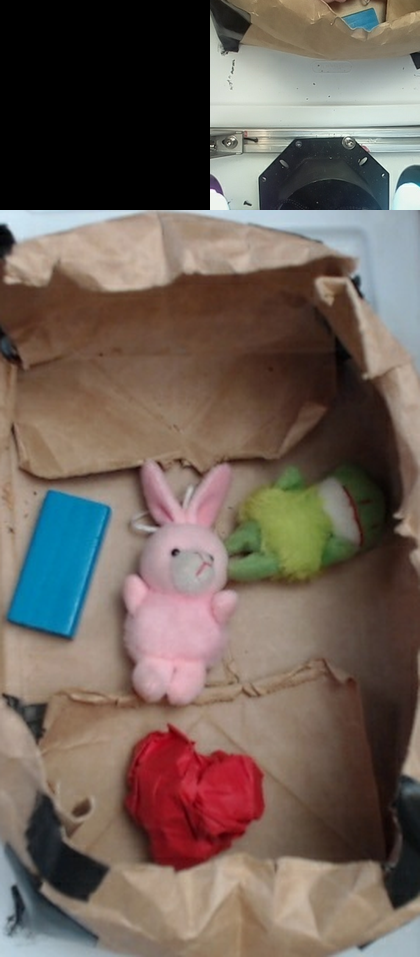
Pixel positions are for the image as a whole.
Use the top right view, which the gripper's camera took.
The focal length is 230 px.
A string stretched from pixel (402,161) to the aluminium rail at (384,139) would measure 3.6cm.
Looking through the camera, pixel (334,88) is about 29.2cm away.
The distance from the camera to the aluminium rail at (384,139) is 29.5cm.
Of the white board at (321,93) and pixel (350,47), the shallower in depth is pixel (350,47).
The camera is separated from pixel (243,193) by 28.7cm.
